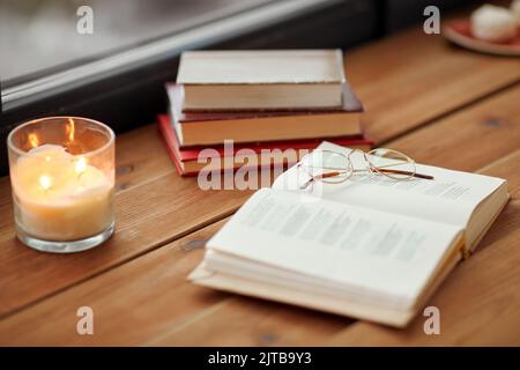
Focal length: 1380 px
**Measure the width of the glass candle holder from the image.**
roughly 8.4 centimetres

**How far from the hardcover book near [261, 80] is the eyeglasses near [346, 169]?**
roughly 12.8 centimetres

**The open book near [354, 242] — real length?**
roughly 25.5 centimetres

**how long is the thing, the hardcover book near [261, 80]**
roughly 15.7 centimetres

